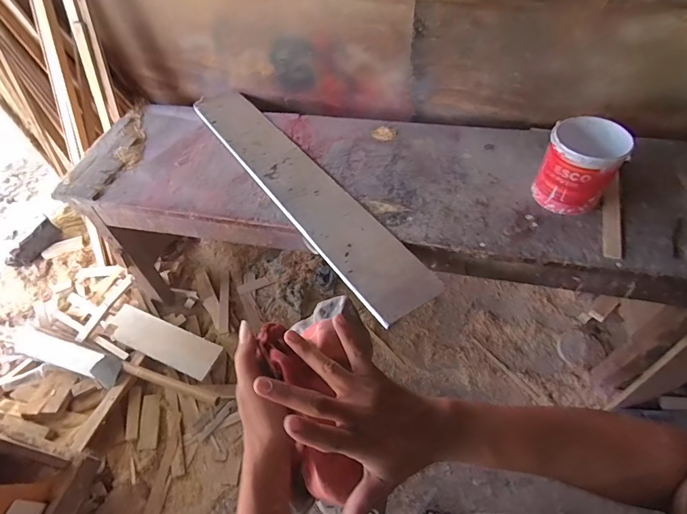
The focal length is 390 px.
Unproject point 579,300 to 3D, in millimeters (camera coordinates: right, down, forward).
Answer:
(1030, 192, 1754)

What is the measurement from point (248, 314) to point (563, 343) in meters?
1.422

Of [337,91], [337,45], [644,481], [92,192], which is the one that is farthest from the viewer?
[337,91]

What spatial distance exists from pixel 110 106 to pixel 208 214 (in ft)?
2.647

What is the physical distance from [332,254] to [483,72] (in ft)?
2.770

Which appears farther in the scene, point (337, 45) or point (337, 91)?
point (337, 91)

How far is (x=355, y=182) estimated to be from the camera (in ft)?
4.148

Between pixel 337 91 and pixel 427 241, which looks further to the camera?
pixel 337 91

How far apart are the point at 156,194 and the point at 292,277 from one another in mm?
793

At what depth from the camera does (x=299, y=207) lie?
1.180 meters

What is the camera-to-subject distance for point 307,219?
1.130 metres

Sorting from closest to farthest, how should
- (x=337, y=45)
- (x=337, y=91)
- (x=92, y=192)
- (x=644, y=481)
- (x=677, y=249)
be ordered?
(x=644, y=481)
(x=677, y=249)
(x=92, y=192)
(x=337, y=45)
(x=337, y=91)

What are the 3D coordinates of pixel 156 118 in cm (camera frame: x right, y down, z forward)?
(-77.5, -57.1, 159.8)

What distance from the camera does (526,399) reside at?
5.171 ft

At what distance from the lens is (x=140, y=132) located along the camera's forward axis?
1543 millimetres

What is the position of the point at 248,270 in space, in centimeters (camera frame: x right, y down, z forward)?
(-51.2, 7.3, 205.9)

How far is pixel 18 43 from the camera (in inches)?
60.40

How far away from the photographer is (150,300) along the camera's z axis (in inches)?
71.78

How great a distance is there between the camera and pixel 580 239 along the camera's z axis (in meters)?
1.083

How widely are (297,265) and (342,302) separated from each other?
1427mm

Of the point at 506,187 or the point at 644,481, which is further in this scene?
the point at 506,187

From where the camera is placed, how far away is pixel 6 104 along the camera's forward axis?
174.9 cm

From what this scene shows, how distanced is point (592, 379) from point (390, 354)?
30.55 inches
